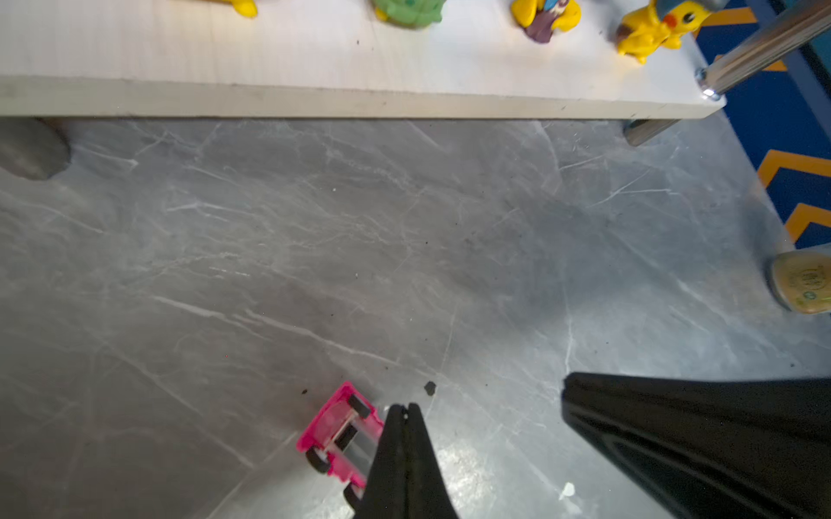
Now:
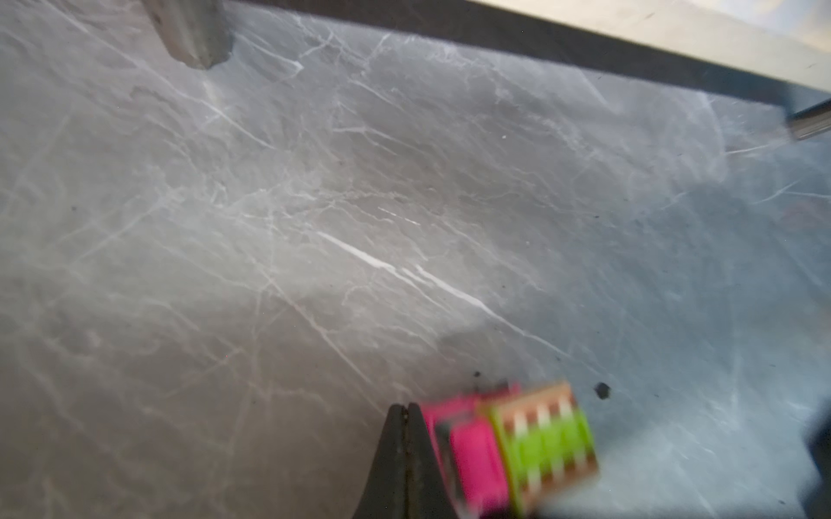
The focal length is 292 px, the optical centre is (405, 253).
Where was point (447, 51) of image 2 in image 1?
[278, 127]
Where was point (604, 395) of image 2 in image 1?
[431, 391]
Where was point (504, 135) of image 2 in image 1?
[334, 188]
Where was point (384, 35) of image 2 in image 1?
[218, 124]
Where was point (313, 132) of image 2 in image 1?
[146, 214]
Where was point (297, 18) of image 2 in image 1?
[134, 123]
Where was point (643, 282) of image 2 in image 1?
[474, 290]
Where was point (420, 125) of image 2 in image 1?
[251, 193]
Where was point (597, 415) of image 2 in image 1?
[425, 409]
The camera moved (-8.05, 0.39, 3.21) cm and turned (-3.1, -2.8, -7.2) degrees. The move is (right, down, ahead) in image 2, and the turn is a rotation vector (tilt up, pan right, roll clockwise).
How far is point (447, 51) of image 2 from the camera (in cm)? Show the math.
In image 1: (278, 127)
Lens distortion: small, but non-square pixels can throw off triangulation
Estimated depth ≈ 14.7 cm
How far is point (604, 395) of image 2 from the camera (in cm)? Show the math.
In image 1: (431, 391)
Lens distortion: small, but non-square pixels can throw off triangulation
Estimated depth ≈ 14.0 cm
